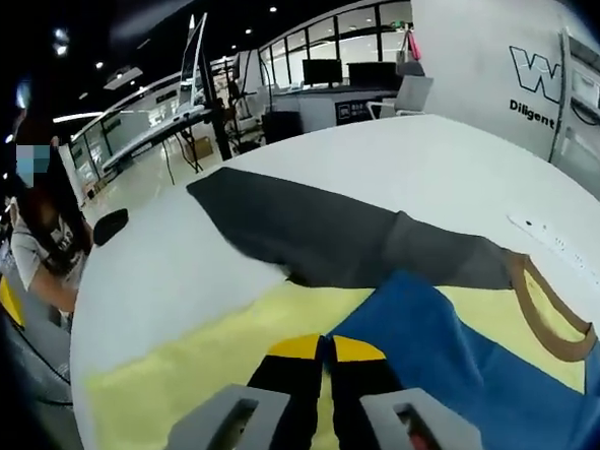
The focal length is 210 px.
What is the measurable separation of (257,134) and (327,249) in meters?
3.693

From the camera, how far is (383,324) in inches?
4.35

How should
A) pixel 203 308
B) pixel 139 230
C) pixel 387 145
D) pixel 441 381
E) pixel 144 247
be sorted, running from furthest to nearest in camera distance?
pixel 387 145
pixel 139 230
pixel 144 247
pixel 203 308
pixel 441 381

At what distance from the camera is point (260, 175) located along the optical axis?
0.319 meters

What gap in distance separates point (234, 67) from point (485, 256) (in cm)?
338.7

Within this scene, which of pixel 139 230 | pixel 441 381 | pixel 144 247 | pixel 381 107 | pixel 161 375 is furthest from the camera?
pixel 381 107

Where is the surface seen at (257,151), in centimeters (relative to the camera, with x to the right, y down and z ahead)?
(-9.1, -15.3, 42.7)

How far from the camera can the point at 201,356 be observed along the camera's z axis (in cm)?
11.5

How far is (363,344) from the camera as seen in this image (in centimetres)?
8.4

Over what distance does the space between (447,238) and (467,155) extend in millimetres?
294

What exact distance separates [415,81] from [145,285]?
218.9 centimetres

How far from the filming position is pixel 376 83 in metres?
2.621

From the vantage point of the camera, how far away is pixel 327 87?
2247 millimetres

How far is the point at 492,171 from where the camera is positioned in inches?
10.25

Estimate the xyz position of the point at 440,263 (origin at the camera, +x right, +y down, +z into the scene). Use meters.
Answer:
(0.108, 0.029, 0.139)

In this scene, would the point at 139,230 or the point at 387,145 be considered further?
the point at 387,145

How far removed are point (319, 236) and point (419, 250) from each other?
0.087 m

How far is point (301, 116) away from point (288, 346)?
240.4 centimetres

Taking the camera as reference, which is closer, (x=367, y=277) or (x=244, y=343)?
(x=244, y=343)

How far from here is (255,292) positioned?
155 mm

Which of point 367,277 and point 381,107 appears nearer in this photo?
point 367,277

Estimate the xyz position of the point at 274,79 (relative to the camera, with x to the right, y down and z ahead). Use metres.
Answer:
(-0.783, -3.918, 4.809)

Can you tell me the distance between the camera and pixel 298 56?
389.5 centimetres
